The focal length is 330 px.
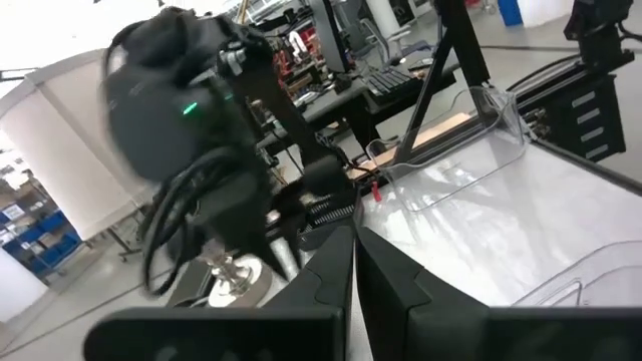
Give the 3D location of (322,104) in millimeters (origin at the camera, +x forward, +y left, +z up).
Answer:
(1170, 5, 282)

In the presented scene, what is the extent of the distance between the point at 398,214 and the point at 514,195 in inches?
7.62

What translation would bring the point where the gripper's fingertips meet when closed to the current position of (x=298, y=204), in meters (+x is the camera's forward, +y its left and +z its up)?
(0.226, 0.036, -0.002)

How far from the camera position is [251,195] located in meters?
0.256

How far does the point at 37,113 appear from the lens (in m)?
0.401

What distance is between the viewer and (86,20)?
3.211 m

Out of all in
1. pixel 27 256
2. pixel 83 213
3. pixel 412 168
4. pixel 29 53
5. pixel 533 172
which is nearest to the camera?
pixel 83 213

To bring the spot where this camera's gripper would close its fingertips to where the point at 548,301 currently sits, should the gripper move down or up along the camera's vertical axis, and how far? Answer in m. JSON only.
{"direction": "down", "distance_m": 0.102}

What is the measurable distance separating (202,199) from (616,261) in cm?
41.4

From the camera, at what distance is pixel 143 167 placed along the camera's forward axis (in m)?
0.232

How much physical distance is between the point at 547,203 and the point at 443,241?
0.148 m

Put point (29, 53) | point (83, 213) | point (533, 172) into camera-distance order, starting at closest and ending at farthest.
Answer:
point (83, 213) → point (533, 172) → point (29, 53)

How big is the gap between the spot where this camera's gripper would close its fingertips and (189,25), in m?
0.255

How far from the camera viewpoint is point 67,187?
0.419 metres

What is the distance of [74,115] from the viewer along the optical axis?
40.8cm

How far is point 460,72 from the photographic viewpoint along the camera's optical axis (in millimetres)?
655

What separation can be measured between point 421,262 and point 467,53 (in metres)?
0.428

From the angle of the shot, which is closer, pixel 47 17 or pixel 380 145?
pixel 380 145

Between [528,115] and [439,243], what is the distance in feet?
1.346

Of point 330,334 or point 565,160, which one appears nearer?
point 330,334

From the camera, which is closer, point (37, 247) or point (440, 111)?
point (440, 111)

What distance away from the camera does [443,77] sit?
66.7 centimetres

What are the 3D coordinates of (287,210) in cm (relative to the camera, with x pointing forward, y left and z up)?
(32.9, 3.7, -2.7)

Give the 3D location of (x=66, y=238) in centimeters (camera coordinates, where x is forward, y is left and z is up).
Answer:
(426.7, 341.3, -73.0)

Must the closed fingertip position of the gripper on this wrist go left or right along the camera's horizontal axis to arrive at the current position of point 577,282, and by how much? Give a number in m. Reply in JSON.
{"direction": "right", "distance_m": 0.255}

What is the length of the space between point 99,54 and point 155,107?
322 mm

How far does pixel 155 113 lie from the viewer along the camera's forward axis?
0.221 meters
